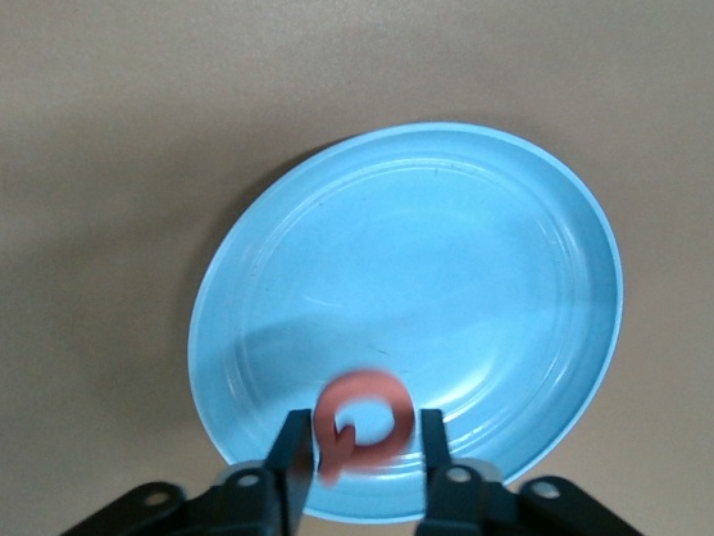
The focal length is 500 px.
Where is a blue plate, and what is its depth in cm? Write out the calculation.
Pixel: (436, 254)
Opposite edges: (203, 283), (621, 310)
Size in pixels = √((621 − 203)² + (310 − 283)²) = 419 px
True size ≈ 19.0 cm
Depth = focal length × true size / size in pixels = 500 × 19.0 / 419 = 22.7 cm
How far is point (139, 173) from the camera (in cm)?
18.9
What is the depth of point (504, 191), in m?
0.221
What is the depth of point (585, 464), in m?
0.309
